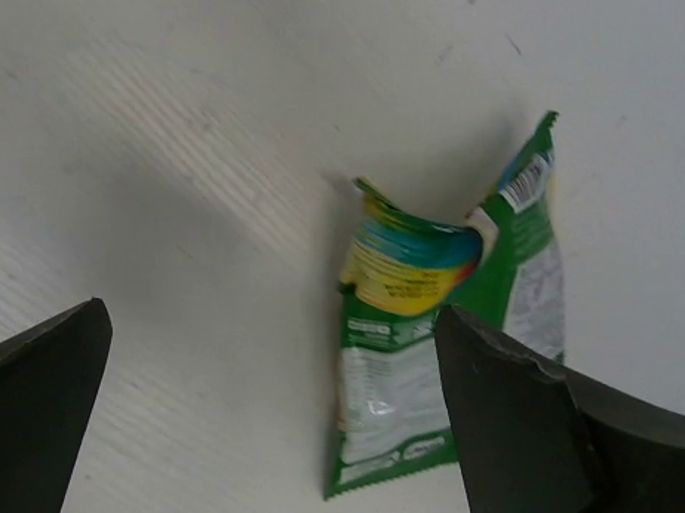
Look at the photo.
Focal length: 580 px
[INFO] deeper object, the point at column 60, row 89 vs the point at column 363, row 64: the point at column 363, row 64
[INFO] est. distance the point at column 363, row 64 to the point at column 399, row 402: 15 cm
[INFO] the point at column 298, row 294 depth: 26 cm
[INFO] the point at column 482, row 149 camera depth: 28 cm
